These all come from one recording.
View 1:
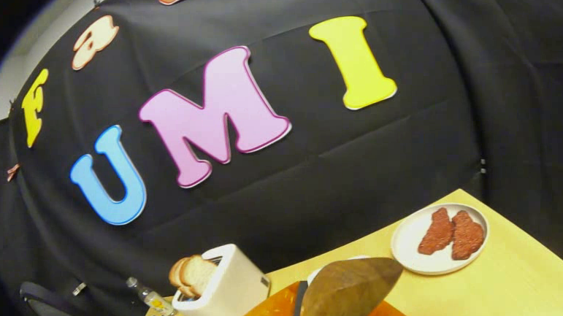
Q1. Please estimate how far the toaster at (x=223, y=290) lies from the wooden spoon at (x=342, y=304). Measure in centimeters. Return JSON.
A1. {"estimate_cm": 39.7}

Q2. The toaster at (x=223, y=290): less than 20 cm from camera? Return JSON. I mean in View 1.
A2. {"estimate": false}

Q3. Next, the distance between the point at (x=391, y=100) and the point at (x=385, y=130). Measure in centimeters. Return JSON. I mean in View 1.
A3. {"estimate_cm": 10.1}

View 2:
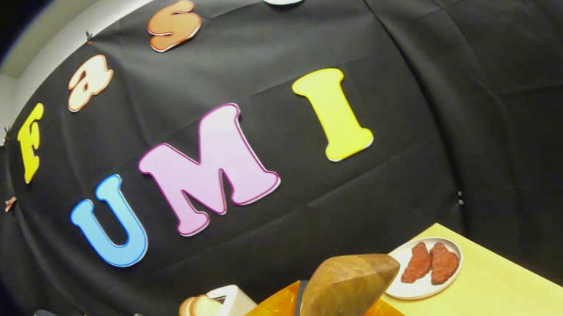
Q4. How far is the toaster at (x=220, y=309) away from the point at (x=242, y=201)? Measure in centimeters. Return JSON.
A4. {"estimate_cm": 34.0}

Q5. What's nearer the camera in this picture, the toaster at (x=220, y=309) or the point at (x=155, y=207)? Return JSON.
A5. {"estimate": "toaster at (x=220, y=309)"}

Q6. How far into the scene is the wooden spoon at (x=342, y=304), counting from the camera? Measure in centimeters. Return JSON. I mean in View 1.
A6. {"estimate_cm": 6.6}

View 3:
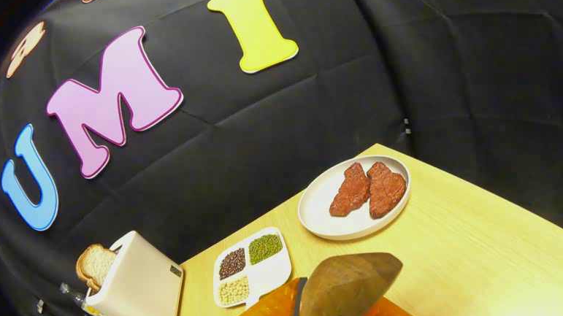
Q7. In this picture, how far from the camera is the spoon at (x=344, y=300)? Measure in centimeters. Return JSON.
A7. {"estimate_cm": 6.7}

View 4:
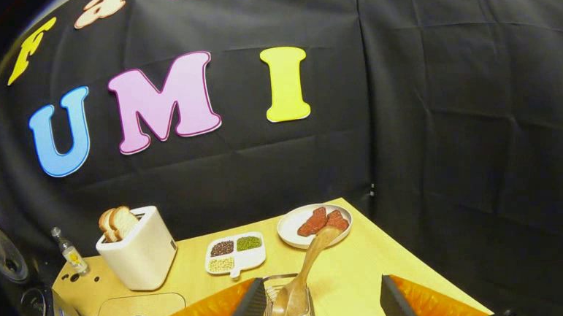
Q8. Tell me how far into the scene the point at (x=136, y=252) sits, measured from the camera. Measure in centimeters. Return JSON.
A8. {"estimate_cm": 40.3}

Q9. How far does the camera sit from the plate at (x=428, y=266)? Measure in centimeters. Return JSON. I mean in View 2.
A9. {"estimate_cm": 39.4}

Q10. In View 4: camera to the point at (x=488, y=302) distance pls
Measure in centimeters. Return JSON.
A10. {"estimate_cm": 46.9}

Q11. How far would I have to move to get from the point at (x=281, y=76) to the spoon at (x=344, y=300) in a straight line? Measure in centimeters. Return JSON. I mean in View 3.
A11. {"estimate_cm": 59.8}

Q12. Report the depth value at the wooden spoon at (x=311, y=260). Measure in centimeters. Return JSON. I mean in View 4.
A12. {"estimate_cm": 28.0}

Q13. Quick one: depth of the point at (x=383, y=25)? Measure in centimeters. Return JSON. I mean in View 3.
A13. {"estimate_cm": 57.1}

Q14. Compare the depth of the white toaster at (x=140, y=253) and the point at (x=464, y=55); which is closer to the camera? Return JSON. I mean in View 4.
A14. {"estimate": "white toaster at (x=140, y=253)"}

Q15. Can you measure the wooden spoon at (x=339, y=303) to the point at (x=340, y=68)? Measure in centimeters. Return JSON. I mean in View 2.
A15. {"estimate_cm": 77.7}

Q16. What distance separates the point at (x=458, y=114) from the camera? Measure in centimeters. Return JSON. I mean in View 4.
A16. {"estimate_cm": 60.3}

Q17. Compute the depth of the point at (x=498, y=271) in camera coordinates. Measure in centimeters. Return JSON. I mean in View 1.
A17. {"estimate_cm": 21.2}

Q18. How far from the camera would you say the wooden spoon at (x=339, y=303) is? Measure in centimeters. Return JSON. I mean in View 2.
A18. {"estimate_cm": 6.5}

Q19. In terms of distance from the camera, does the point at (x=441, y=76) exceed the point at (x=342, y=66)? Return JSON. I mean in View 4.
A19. {"estimate": false}

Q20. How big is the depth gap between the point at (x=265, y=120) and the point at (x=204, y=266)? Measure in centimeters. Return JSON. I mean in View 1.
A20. {"estimate_cm": 18.7}

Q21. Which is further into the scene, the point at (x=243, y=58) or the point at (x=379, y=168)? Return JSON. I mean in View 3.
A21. {"estimate": "point at (x=243, y=58)"}

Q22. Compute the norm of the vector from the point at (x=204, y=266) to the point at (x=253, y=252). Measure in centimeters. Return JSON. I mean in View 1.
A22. {"estimate_cm": 26.3}

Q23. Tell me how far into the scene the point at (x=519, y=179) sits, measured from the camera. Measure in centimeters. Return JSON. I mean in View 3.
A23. {"estimate_cm": 42.0}

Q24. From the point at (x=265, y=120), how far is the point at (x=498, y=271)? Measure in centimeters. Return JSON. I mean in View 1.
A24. {"estimate_cm": 63.6}

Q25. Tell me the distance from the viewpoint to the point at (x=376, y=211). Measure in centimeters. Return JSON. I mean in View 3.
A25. {"estimate_cm": 31.8}

